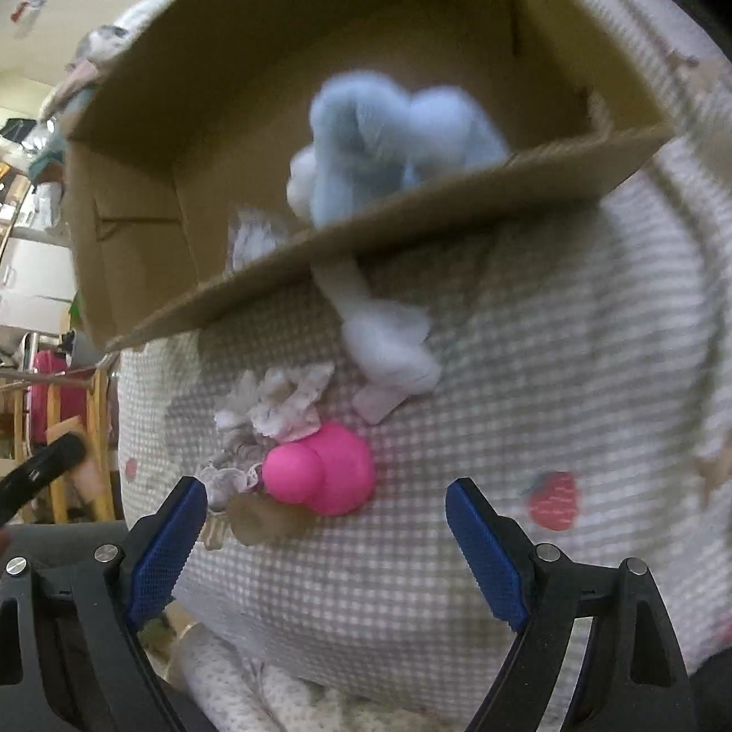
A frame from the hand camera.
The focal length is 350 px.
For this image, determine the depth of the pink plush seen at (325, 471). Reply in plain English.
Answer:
From the lens, the pink plush seen at (325, 471) is about 13.7 centimetres away.
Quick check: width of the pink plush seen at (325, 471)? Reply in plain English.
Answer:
The pink plush seen at (325, 471) has a width of 4.4 centimetres.
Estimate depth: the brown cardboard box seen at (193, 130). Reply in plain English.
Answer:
The brown cardboard box seen at (193, 130) is at a depth of 20.7 centimetres.
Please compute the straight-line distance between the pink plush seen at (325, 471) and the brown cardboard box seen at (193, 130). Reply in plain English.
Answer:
Going straight from the pink plush seen at (325, 471) to the brown cardboard box seen at (193, 130) covers 27.5 centimetres.
